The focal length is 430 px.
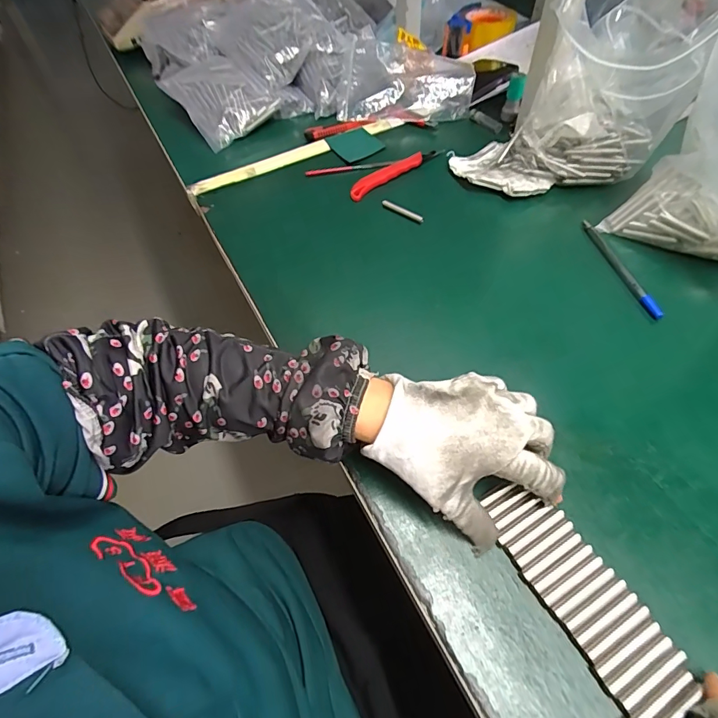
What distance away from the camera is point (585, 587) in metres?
0.278

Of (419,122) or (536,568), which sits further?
(419,122)

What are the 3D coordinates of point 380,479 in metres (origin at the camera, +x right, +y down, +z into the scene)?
(0.015, 0.090, 0.328)

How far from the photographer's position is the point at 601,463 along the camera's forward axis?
0.329 metres

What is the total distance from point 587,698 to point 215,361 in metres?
0.293

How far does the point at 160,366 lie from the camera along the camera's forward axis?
280 millimetres

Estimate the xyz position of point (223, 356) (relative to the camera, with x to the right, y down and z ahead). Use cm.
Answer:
(-9.5, -0.3, 29.3)

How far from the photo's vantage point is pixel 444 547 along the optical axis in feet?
0.978

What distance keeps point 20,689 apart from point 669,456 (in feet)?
1.292

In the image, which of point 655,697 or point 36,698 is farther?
point 655,697

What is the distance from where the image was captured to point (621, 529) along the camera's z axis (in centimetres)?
30.1

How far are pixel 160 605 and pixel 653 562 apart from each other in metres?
0.298

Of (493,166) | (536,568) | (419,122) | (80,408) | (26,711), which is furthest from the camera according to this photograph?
(419,122)

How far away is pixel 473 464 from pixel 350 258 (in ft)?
1.393

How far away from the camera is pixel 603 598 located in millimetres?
275

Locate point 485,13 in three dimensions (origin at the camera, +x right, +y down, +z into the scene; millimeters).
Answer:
(243, -670, 793)

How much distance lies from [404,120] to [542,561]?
0.597 meters

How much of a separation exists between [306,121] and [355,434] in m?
0.605

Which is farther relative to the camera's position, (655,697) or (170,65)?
(170,65)

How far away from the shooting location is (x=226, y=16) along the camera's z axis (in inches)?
27.52

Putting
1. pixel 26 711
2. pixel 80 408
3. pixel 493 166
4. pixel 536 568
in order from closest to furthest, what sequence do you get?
pixel 26 711 < pixel 80 408 < pixel 536 568 < pixel 493 166

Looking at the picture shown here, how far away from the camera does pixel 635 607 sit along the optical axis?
27.2cm

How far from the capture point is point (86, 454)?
0.811ft
